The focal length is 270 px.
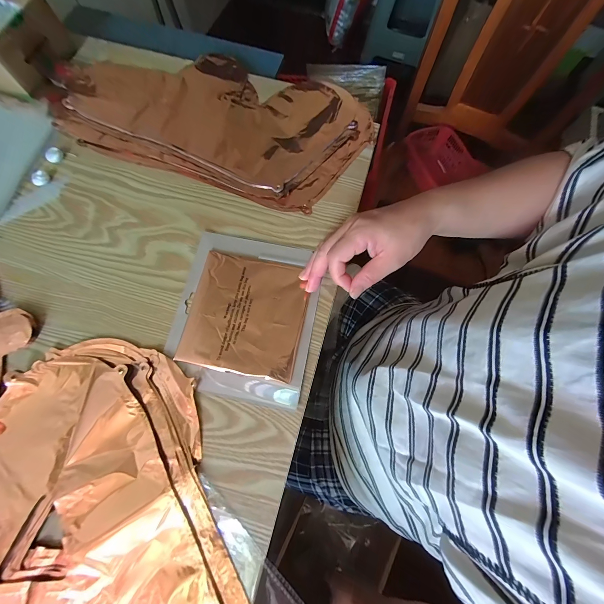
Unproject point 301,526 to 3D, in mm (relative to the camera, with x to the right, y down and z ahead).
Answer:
(0, 613, 742)

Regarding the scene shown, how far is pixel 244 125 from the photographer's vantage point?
0.413 metres

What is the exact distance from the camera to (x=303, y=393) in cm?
30.5

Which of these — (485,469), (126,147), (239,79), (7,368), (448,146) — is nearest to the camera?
(485,469)

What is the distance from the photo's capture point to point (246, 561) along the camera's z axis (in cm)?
26.2

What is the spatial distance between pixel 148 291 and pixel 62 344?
11.1 centimetres

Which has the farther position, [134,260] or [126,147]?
[126,147]

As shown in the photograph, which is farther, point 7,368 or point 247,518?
point 7,368

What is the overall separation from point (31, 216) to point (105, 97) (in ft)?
0.700

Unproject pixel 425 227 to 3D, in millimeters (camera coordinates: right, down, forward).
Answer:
(124, -75, 271)

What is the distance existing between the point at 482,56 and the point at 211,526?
3.728 ft

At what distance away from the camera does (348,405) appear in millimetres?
399

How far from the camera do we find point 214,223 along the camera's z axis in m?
0.365

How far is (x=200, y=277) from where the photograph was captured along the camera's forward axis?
1.094 ft

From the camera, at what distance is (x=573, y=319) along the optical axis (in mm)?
181

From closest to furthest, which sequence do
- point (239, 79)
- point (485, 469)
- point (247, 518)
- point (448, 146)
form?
point (485, 469)
point (247, 518)
point (239, 79)
point (448, 146)

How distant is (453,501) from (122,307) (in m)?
0.385

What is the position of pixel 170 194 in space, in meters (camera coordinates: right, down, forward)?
(-0.183, -0.149, 0.378)

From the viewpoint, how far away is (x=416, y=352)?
1.034 ft

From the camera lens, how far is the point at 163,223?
14.41 inches

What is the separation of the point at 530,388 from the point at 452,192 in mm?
198

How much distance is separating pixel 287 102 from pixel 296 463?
59.0 cm

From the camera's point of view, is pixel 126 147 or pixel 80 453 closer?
pixel 80 453
